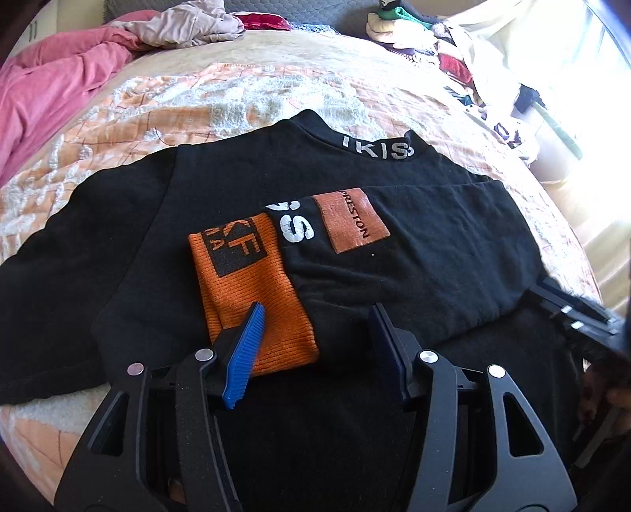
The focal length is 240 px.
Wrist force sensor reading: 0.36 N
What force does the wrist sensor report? 0.36 N
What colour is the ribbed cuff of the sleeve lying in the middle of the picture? Orange
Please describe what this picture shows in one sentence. A black long-sleeved garment with an orange cuff lies on a patterned bedspread, with black gripper jaws in the foreground and other clothes and fabrics piled further back on the bed.
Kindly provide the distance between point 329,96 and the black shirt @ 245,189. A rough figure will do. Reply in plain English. It's about 262 millimeters.
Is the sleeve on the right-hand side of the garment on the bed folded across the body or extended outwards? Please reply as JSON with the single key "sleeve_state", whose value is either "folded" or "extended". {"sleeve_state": "folded"}
